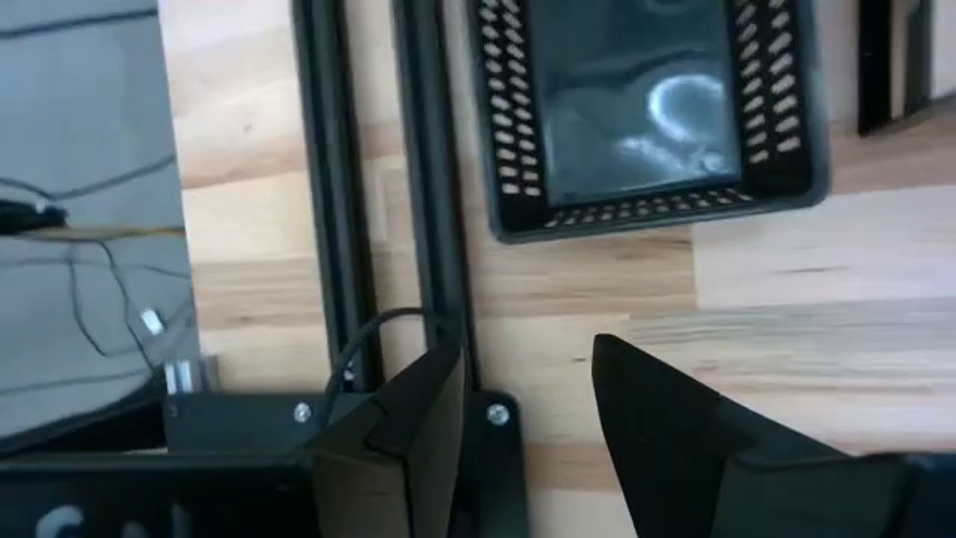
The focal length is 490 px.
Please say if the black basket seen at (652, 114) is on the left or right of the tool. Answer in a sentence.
Relative to the end effector, the black basket seen at (652, 114) falls on the right.

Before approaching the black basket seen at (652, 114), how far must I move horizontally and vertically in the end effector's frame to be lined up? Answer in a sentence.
The sideways and vertical offset from the gripper's axis to the black basket seen at (652, 114) is 6.6 cm right and 4.9 cm up.

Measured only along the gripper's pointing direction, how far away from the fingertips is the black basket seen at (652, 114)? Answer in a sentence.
Only counting the approach direction, the black basket seen at (652, 114) is forward of the fingertip plane by 13.2 cm.

